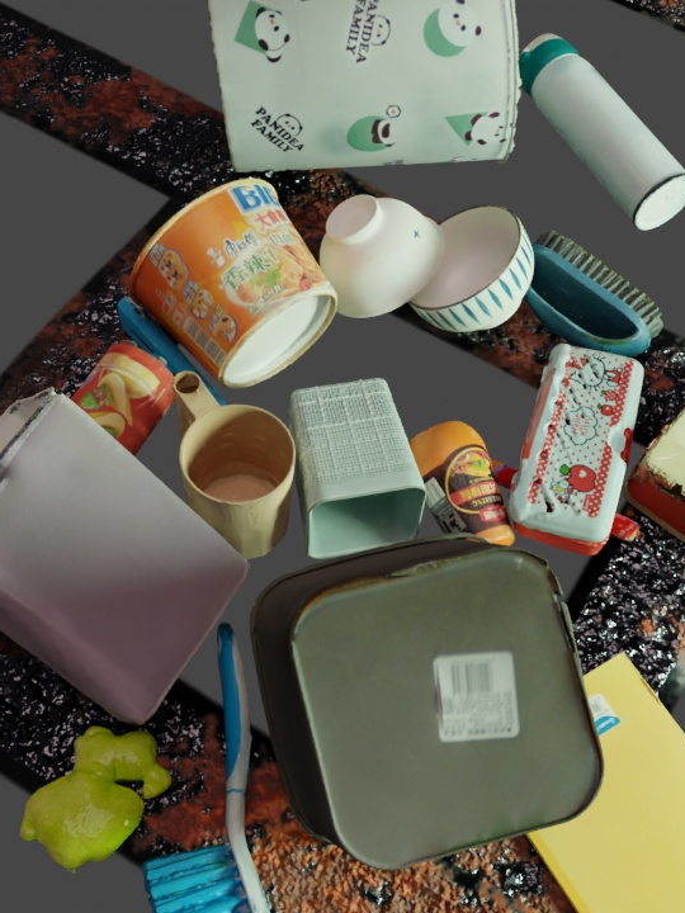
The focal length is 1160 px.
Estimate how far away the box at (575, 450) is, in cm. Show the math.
Edge pixels: (601, 351), (558, 548)
Real size ≈ 16.3 cm
Size in the image = √((601 − 558)² + (548 − 351)²) = 202 px
Depth = focal length × real size / size in the image = 1160 × 16.3 / 202 = 93.6 cm
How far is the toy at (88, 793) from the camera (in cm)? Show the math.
Edge pixels: (152, 735), (52, 859)
Real size ≈ 10.9 cm
Size in the image = √((152 − 52)² + (859 − 735)²) = 159 px
Depth = focal length × real size / size in the image = 1160 × 10.9 / 159 = 79.5 cm
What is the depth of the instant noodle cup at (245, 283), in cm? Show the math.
Edge pixels: (174, 214), (309, 349)
Real size ≈ 15.7 cm
Size in the image = √((309 − 174)² + (349 − 214)²) = 191 px
Depth = focal length × real size / size in the image = 1160 × 15.7 / 191 = 95.4 cm
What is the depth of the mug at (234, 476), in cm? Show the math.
Edge pixels: (179, 372), (264, 556)
Real size ≈ 15.5 cm
Size in the image = √((264 − 179)² + (556 − 372)²) = 203 px
Depth = focal length × real size / size in the image = 1160 × 15.5 / 203 = 88.6 cm
